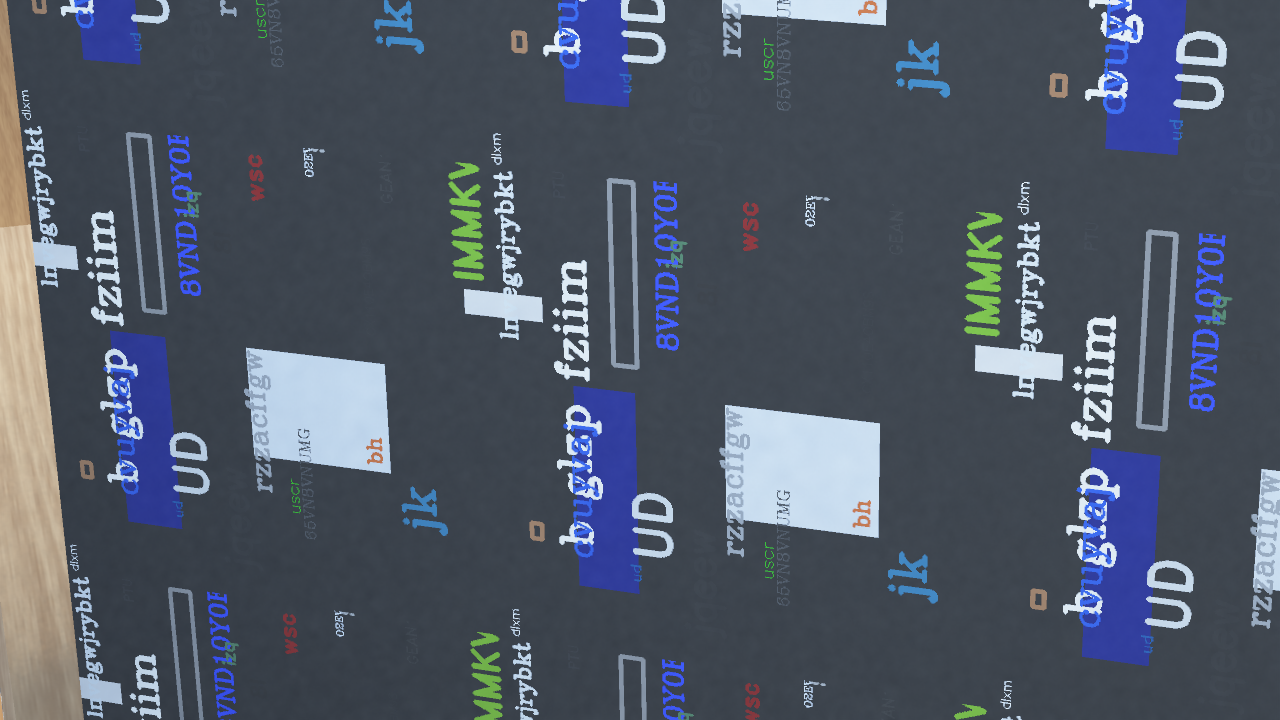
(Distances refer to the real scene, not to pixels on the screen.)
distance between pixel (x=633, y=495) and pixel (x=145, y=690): 7.4cm.
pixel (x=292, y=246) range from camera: 32.7cm.
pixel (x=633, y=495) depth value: 32.5cm.
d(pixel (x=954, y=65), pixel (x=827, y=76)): 1.4cm.
